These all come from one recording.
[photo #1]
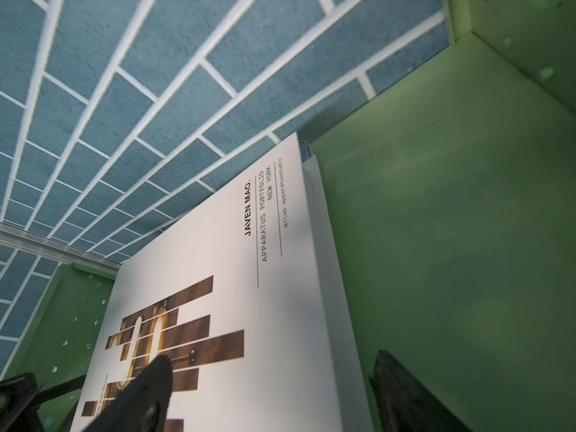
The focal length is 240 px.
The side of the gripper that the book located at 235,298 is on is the left.
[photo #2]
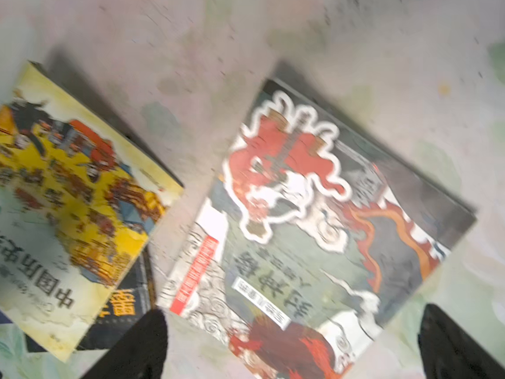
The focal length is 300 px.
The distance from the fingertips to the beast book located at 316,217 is fifteen centimetres.
